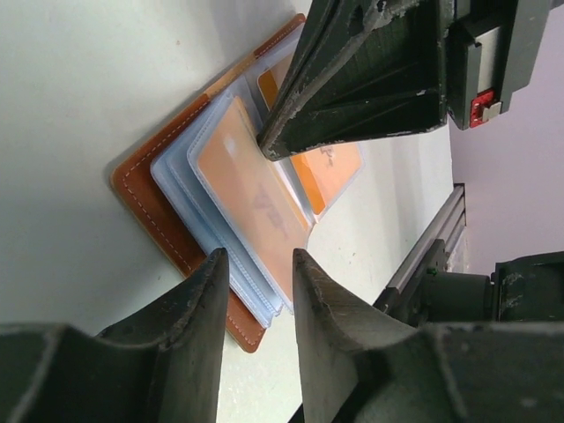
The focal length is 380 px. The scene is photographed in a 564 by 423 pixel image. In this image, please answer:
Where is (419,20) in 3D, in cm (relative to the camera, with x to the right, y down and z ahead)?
(4.7, -6.6, 13.3)

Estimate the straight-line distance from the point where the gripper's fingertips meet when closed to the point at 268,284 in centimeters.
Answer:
2.5

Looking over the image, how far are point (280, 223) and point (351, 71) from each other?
0.249 ft

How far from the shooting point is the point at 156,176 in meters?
0.130

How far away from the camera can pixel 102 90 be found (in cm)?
12.1

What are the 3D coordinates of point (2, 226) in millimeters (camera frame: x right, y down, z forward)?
(-75, 4, 97)

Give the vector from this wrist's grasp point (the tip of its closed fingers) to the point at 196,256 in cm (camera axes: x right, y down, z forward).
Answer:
(-2.6, 0.0, 0.1)

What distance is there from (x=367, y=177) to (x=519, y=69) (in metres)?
0.180

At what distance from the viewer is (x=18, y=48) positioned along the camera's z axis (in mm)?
101

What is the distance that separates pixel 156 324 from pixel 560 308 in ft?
1.173

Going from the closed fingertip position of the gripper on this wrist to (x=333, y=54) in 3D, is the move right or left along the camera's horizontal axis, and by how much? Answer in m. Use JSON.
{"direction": "right", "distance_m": 0.027}

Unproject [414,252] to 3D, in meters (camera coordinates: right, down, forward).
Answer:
(0.144, 0.045, 0.420)

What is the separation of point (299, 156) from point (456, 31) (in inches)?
3.75

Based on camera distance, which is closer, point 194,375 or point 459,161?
point 194,375

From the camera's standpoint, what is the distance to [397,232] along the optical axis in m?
0.374

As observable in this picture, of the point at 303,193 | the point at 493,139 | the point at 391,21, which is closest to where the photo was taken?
the point at 391,21

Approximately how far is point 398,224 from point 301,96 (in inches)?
10.08

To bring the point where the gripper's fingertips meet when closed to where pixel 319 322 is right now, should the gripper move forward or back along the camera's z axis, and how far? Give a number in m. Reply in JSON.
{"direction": "back", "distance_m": 0.069}

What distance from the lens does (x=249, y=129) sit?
0.173 metres

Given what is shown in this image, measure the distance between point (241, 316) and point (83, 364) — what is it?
136mm

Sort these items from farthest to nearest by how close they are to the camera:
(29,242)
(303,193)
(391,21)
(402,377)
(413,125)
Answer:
(303,193) > (413,125) > (391,21) > (29,242) > (402,377)

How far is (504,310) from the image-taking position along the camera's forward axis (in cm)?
35.3

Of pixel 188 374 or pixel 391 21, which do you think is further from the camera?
pixel 391 21

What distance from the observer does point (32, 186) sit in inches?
4.07

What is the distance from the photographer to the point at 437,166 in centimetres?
51.6

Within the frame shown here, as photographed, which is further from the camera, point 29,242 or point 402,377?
point 29,242

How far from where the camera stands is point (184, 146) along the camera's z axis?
14.1 cm
